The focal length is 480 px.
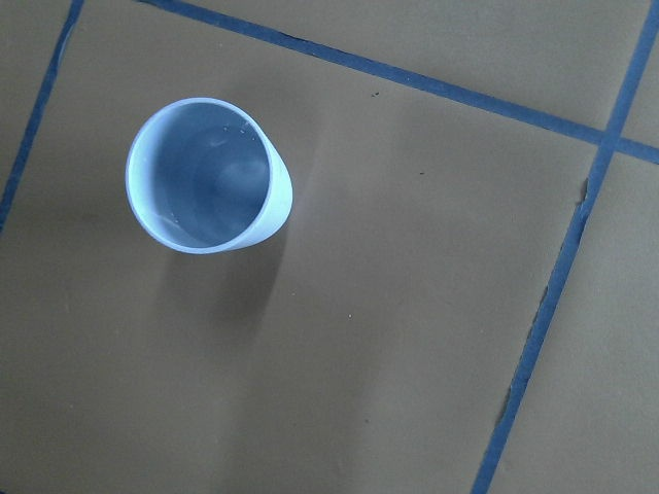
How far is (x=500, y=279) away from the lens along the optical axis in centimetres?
32.1

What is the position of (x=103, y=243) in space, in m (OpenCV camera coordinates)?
(-0.169, -0.002, 0.355)

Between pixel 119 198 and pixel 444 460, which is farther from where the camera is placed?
pixel 119 198

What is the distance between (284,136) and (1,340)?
266mm

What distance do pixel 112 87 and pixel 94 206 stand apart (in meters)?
0.090

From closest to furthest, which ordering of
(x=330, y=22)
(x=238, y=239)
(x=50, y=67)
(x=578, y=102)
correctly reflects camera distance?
(x=238, y=239) → (x=578, y=102) → (x=330, y=22) → (x=50, y=67)

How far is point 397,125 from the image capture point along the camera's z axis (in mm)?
332

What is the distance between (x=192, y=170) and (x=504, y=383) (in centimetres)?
24.9

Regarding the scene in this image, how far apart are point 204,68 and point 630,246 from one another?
12.60 inches

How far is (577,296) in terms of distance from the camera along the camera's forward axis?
315 millimetres

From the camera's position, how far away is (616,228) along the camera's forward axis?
31.3cm

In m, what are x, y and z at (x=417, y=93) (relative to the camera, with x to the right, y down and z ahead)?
(0.060, -0.106, 0.331)

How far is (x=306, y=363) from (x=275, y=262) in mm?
74

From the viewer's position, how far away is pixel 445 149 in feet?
1.074

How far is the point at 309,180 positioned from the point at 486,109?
0.429 ft

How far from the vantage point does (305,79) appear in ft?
1.116

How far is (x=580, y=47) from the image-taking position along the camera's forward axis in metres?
0.319

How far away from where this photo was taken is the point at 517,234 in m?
0.321

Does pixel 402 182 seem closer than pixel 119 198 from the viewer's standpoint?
Yes

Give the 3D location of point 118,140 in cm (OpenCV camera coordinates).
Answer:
(-15.8, -7.9, 35.6)

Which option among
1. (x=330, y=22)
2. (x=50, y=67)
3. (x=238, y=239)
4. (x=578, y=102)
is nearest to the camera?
(x=238, y=239)

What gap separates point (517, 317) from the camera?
31.9 cm

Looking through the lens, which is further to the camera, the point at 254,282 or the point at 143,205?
the point at 254,282
